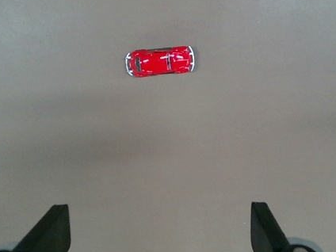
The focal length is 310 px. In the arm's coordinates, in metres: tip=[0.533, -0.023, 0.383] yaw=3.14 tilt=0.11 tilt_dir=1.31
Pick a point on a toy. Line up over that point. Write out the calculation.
Toy: pixel (160, 63)
Spot straight below the gripper: (182, 84)
Offset right in the picture ≈ -0.036 m
Offset up in the picture ≈ 0.041 m
Picture right, in the arm's axes = (cos(yaw), sin(yaw)) = (cos(3.14), sin(3.14)) = (-1.000, 0.002)
Picture up, in the arm's axes = (-sin(yaw), cos(yaw)) = (-0.002, -1.000)
Move = offset right × picture right + offset up × picture up = -0.036 × (-1.000, 0.002) + 0.041 × (-0.002, -1.000) = (0.036, -0.041) m
New position = tip + move = (0.533, -0.023) + (0.036, -0.041) = (0.569, -0.064) m
Distance to move = √(0.036² + (-0.041)²) = 0.055 m
Lined up to begin with (within 0.02 m)? 0.055 ≥ 0.02, so no
